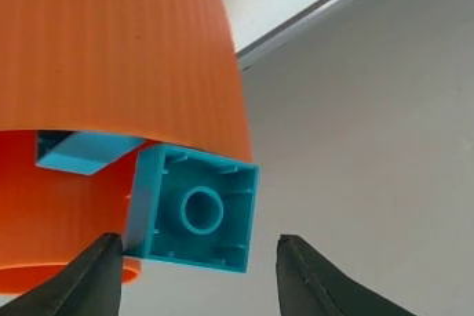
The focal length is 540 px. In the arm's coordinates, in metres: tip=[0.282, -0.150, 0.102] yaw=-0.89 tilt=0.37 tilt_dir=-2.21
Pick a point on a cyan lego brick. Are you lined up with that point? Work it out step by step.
Cyan lego brick: pixel (190, 213)
Where the gripper would land: (194, 195)
Offset right in the image ≈ -0.001 m
Offset up in the image ≈ -0.007 m
Image right, in the arm's axes = (cos(yaw), sin(yaw)) = (cos(-0.89), sin(-0.89)) = (0.629, -0.777)
Image up, in the arm's axes = (-sin(yaw), cos(yaw)) = (0.777, 0.629)
Move = offset right · image right + offset up · image up = -0.001 · (0.629, -0.777) + (-0.007) · (0.777, 0.629) = (-0.006, -0.004) m
Goal = tip + move = (0.282, -0.150) + (-0.006, -0.004) = (0.276, -0.154) m
Length of the move = √((-0.006)² + (-0.004)²) = 0.007 m
Lined up (within 0.02 m)? 0.007 < 0.02, so yes
